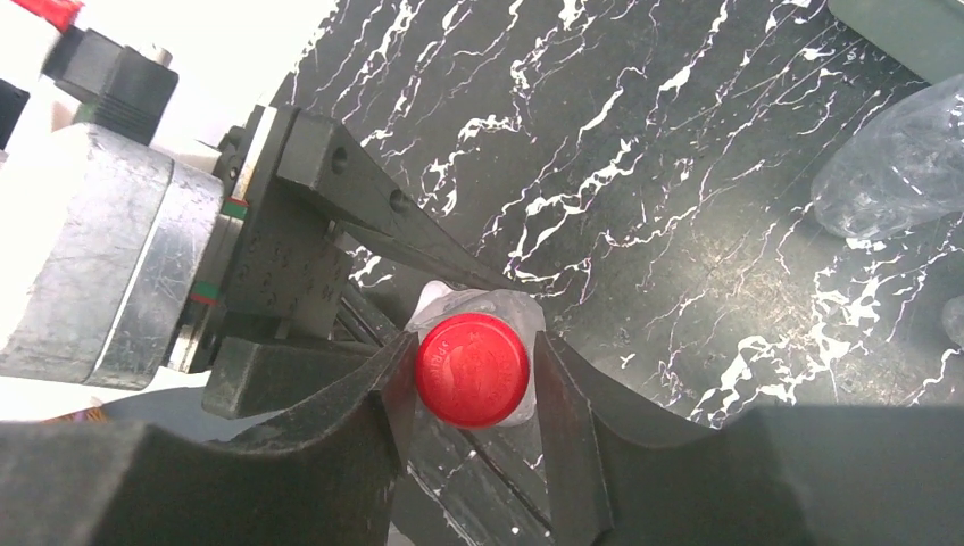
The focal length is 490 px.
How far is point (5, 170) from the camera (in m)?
0.08
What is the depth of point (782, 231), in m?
0.39
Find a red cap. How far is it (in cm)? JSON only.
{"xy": [473, 361], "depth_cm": 13.2}
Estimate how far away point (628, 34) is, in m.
0.44
